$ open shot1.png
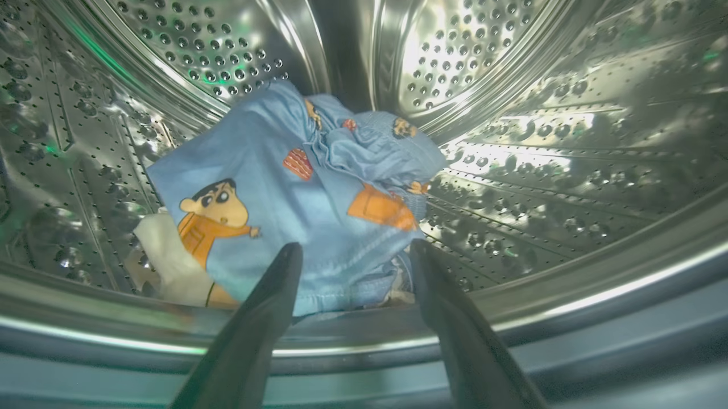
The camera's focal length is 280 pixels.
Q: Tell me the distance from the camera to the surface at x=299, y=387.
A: 11.6 cm.
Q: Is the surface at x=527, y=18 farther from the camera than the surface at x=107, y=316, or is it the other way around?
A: The surface at x=527, y=18.
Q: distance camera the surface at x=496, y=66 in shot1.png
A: 29.6 cm.
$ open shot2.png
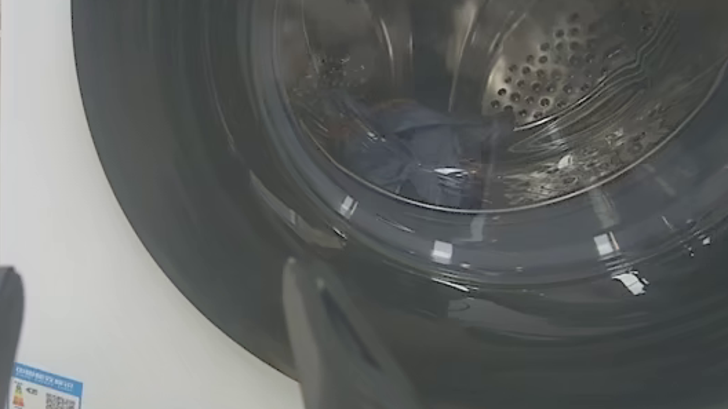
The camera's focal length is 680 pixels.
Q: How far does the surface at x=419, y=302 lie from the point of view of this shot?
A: 44.3 cm.
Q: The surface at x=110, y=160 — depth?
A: 37.8 cm.
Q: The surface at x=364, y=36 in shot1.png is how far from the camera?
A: 25.2 cm.
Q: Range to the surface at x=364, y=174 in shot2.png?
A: 43.4 cm.
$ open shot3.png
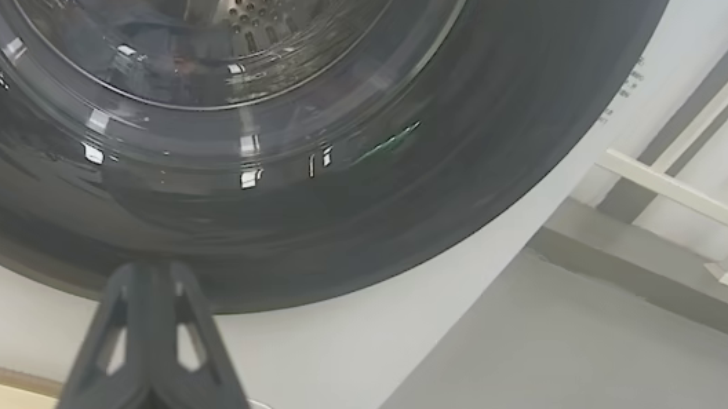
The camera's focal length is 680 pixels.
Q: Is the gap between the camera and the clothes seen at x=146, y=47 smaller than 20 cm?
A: No.
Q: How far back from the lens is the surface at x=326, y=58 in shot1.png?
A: 27.2 cm.
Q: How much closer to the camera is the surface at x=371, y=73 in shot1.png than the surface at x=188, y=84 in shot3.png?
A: 13.7 cm.
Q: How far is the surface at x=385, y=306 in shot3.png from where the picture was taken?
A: 53.2 cm.
